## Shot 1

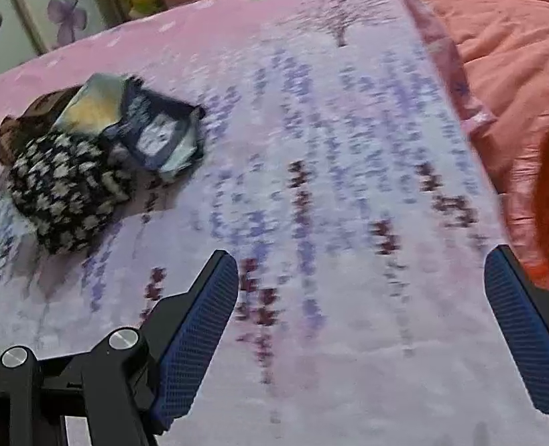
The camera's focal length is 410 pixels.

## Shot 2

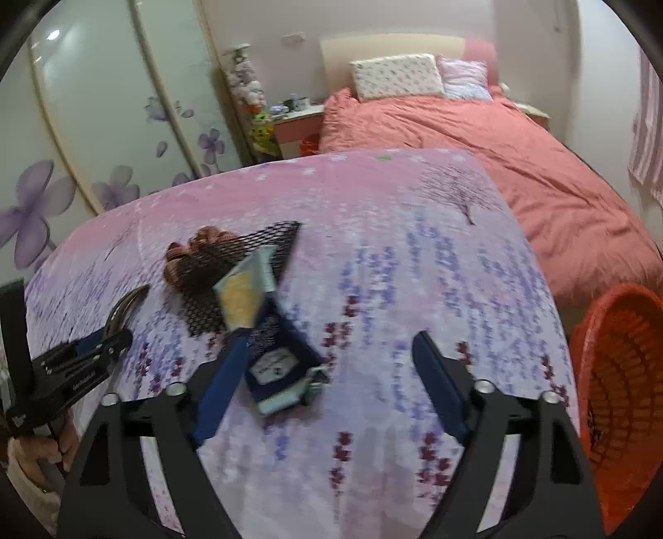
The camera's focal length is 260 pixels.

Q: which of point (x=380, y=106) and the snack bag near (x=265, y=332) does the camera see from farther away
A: point (x=380, y=106)
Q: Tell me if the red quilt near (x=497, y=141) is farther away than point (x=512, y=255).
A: yes
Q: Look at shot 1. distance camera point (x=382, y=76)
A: 25.4 centimetres
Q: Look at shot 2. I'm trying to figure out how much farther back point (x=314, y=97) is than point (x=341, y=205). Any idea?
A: 147.4 centimetres
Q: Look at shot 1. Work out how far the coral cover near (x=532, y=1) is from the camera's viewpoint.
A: 72.2 centimetres
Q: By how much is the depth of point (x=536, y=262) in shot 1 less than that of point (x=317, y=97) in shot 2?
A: 158.8 centimetres
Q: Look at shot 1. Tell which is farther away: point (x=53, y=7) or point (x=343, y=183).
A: point (x=53, y=7)
